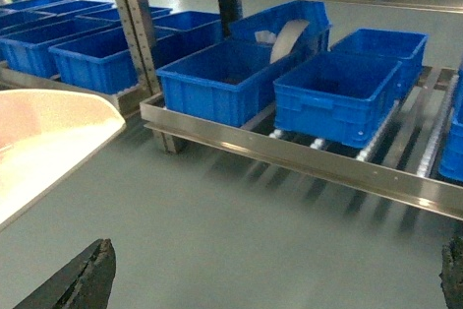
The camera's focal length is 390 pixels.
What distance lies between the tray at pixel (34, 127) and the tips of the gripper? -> 364 millimetres
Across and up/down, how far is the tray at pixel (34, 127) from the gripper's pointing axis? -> left by 217 millimetres / down by 107 millimetres
